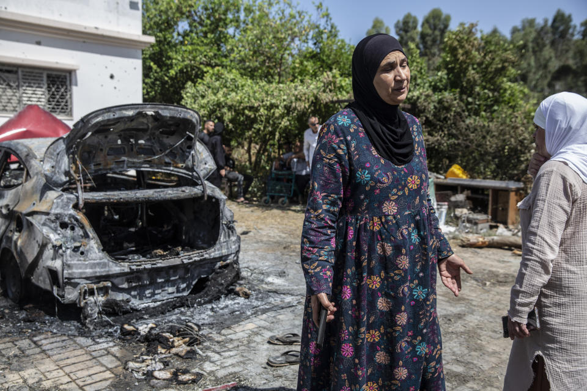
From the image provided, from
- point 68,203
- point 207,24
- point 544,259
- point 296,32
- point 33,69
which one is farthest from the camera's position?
point 207,24

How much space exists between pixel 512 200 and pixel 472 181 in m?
0.87

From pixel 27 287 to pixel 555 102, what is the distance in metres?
4.89

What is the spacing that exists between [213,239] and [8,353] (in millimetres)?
2272

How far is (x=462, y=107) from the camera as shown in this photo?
12086mm

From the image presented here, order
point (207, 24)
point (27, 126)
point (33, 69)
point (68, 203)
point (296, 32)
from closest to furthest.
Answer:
point (68, 203) < point (27, 126) < point (33, 69) < point (296, 32) < point (207, 24)

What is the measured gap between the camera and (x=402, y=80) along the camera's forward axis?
2.33 metres

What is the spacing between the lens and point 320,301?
7.26 feet

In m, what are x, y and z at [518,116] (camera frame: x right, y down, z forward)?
(5.33, -1.88, 11.79)

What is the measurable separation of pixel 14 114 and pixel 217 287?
27.4ft

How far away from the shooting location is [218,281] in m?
5.34

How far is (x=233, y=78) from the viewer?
610 inches

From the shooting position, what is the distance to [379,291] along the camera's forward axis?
7.44 ft

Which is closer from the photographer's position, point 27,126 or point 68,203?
point 68,203

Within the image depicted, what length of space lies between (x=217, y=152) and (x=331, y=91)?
130 inches

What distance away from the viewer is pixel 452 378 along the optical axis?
3.79 meters

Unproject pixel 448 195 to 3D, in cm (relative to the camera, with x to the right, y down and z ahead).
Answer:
(322, -1, 1031)

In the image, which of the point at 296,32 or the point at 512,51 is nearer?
the point at 512,51

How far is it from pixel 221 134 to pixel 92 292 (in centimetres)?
844

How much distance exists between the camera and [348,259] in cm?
227

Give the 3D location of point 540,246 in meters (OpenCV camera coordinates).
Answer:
(1.08, 0.22, 2.17)

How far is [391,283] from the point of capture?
7.43ft

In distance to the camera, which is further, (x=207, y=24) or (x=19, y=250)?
(x=207, y=24)
